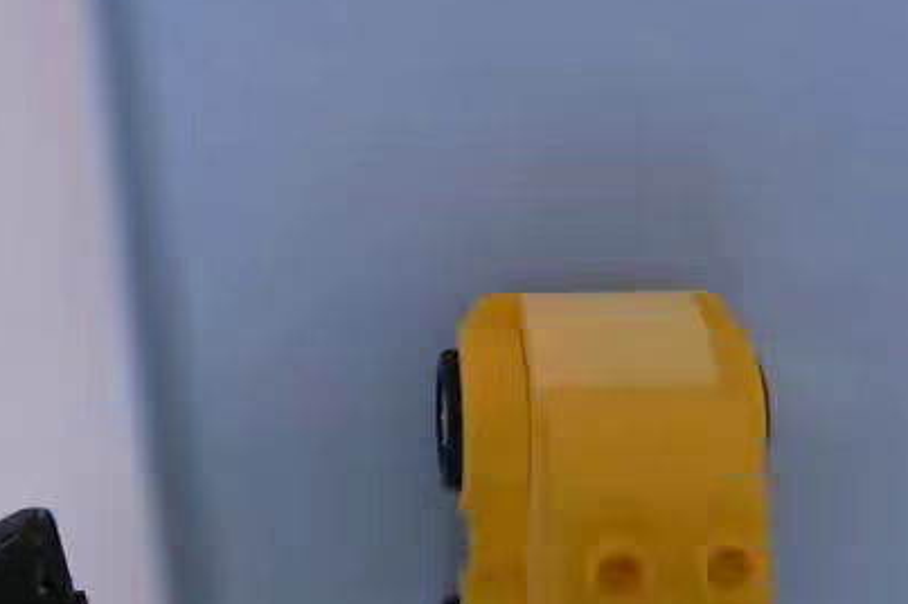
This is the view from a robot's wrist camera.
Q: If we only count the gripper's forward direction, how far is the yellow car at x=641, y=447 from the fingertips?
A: 33 mm
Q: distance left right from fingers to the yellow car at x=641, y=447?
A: right: 21 mm
